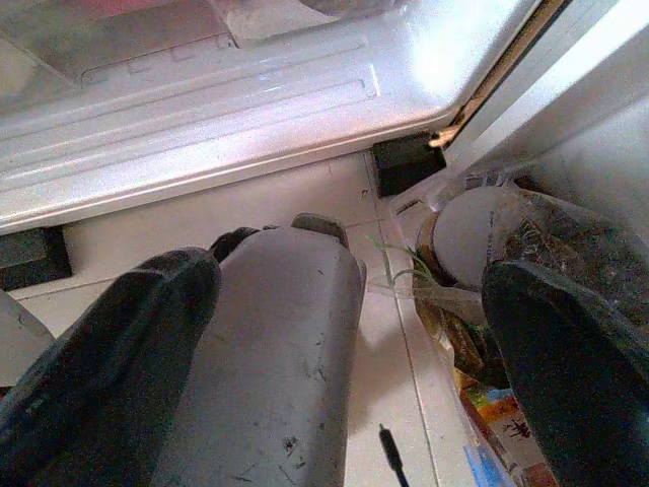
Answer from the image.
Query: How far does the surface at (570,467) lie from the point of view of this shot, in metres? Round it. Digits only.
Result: 0.07
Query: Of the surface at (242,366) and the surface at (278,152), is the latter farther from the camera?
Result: Yes
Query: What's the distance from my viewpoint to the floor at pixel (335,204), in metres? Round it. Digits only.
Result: 0.53
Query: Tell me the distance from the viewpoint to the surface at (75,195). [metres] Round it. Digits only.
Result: 0.46
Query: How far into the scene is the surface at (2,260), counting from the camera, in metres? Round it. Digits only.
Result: 0.52
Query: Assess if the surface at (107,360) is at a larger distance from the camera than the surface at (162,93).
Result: No
